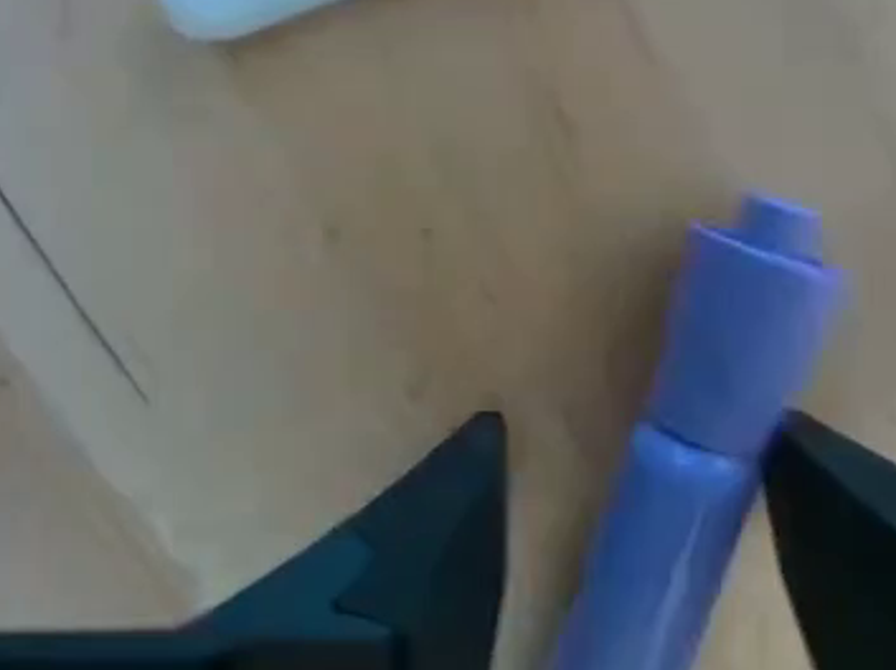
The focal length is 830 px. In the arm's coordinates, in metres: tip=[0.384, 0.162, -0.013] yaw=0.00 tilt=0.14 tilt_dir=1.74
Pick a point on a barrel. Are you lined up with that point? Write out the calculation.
Barrel: pixel (684, 496)
Spot straight below the gripper: (654, 455)
Offset right in the picture ≈ 0.002 m
Offset up in the picture ≈ 0.003 m
Picture right, in the arm's axes = (cos(yaw), sin(yaw)) = (cos(0.00), sin(0.00)) = (1.000, 0.000)
Picture up, in the arm's axes = (-sin(yaw), cos(yaw)) = (0.000, 1.000)
Move = offset right · picture right + offset up · picture up = 0.002 · (1.000, 0.000) + 0.003 · (0.000, 1.000) = (0.002, 0.003) m
Goal = tip + move = (0.384, 0.162) + (0.002, 0.003) = (0.386, 0.165) m
Length of the move = √(0.002² + 0.003²) = 0.004 m
Lined up (within 0.02 m)? 0.004 < 0.02, so yes
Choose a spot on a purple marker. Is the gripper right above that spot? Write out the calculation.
Purple marker: pixel (719, 359)
Spot straight below the gripper: (654, 455)
Offset right in the picture ≈ 0.005 m
Offset up in the picture ≈ 0.019 m
Picture right, in the arm's axes = (cos(yaw), sin(yaw)) = (cos(0.00), sin(0.00)) = (1.000, 0.000)
Picture up, in the arm's axes = (-sin(yaw), cos(yaw)) = (0.000, 1.000)
Move = offset right · picture right + offset up · picture up = 0.005 · (1.000, 0.000) + 0.019 · (0.000, 1.000) = (0.005, 0.019) m
Goal = tip + move = (0.384, 0.162) + (0.005, 0.019) = (0.389, 0.181) m
Length of the move = √(0.005² + 0.019²) = 0.01965 m
Lined up (within 0.02 m)? 0.01965 < 0.02, so yes
